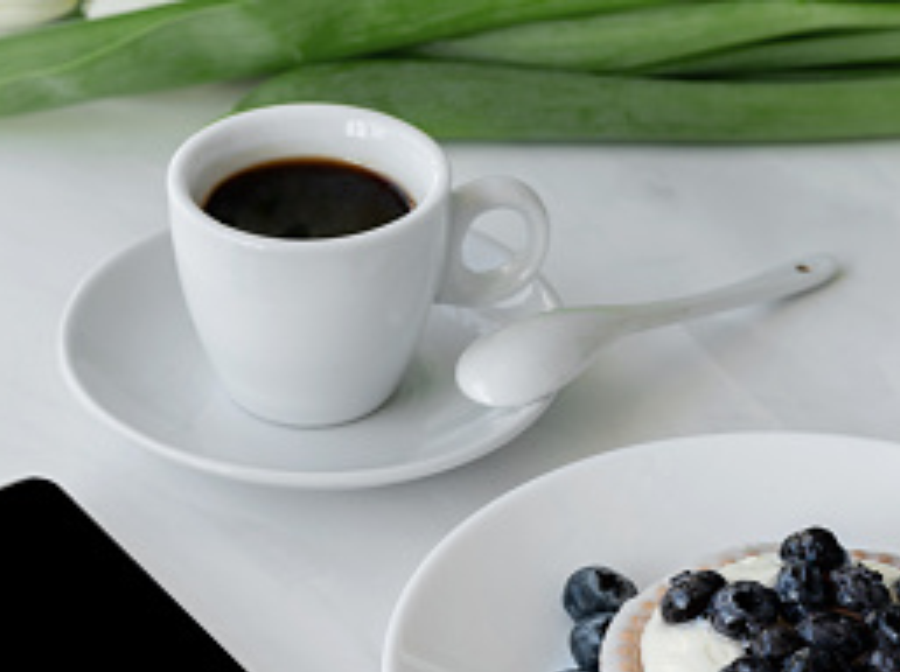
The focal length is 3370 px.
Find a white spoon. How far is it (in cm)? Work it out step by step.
Location: (597, 327)
Endpoints: (457, 379), (835, 260)
Size in pixels = √((835 - 457)² + (379 - 260)²) = 396 px
Actual size ≈ 10.0 cm
Depth = focal length × actual size / size in pixels = 3370 × 10.0 / 396 = 85.1 cm
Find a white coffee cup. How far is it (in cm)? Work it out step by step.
Location: (341, 281)
Endpoints: (187, 302), (544, 208)
Size in pixels = √((544 - 187)² + (302 - 208)²) = 369 px
Actual size ≈ 9.2 cm
Depth = focal length × actual size / size in pixels = 3370 × 9.2 / 369 = 84.0 cm
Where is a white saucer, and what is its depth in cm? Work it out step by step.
Location: (229, 442)
Endpoints: (61, 355), (534, 421)
Size in pixels = √((534 - 61)² + (421 - 355)²) = 478 px
Actual size ≈ 12.4 cm
Depth = focal length × actual size / size in pixels = 3370 × 12.4 / 478 = 87.4 cm
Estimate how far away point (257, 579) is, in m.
0.826
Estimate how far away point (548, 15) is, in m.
0.954
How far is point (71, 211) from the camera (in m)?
0.969
